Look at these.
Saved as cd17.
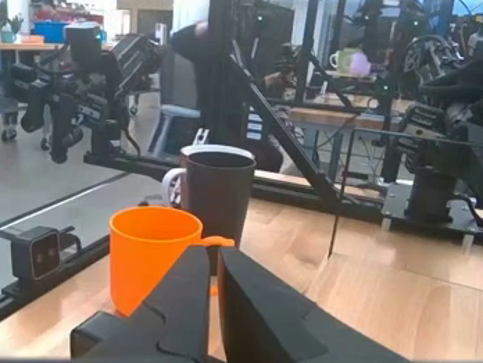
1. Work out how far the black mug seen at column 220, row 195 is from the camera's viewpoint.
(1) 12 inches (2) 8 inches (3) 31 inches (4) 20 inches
4
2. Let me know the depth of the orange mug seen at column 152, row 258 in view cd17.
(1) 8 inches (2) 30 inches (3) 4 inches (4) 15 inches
4
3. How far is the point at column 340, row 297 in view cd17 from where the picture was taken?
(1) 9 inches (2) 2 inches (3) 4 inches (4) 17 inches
4
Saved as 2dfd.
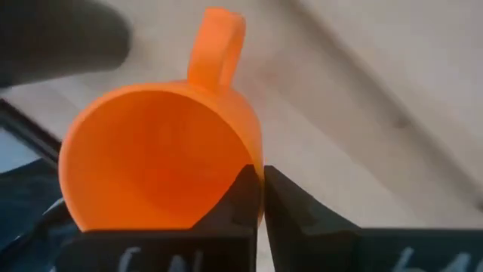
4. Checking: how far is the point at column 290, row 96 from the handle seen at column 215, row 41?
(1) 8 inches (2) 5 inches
2
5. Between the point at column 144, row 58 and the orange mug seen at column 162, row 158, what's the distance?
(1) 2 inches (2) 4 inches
2
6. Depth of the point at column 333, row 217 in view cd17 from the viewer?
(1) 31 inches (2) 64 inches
1
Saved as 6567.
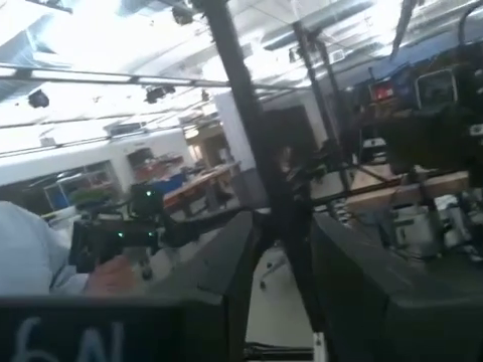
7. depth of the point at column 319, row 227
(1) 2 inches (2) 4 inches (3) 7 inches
2
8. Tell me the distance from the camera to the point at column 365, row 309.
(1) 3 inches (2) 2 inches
1
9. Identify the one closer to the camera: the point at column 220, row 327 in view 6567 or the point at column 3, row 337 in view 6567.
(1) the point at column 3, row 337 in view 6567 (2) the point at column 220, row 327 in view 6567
1
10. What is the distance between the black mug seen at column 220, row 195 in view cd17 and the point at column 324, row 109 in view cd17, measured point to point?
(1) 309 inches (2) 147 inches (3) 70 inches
3
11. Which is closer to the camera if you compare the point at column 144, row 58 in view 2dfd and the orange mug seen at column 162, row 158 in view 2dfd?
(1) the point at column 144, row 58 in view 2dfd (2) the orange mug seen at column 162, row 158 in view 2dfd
2
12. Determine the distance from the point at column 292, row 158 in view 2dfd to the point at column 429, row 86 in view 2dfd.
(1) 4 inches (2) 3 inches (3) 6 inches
1
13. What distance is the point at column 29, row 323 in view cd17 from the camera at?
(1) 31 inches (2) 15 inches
2
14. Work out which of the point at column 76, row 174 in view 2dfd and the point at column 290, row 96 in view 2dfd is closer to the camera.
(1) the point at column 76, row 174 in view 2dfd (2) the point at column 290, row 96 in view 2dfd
1
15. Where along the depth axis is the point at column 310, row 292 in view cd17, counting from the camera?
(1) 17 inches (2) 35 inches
1
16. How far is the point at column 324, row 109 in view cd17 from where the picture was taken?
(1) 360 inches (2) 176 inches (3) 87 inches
3
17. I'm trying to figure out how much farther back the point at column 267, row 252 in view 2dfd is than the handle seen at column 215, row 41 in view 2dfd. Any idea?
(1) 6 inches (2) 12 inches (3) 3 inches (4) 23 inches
1
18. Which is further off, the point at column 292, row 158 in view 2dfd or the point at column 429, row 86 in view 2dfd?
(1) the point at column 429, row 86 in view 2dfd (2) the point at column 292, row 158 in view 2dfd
2
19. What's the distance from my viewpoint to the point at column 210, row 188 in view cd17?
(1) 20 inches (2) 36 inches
1
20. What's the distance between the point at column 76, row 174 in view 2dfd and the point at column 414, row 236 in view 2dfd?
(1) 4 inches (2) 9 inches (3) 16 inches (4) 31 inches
1
